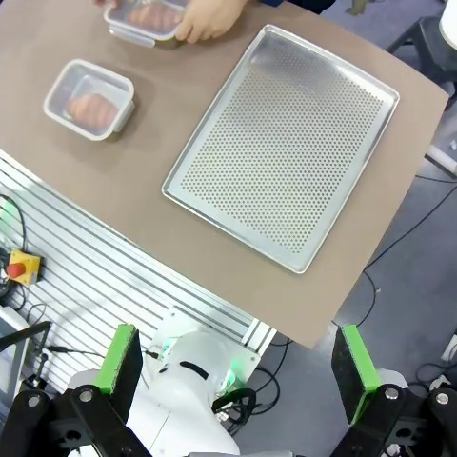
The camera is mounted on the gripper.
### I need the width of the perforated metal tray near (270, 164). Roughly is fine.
about 31 centimeters

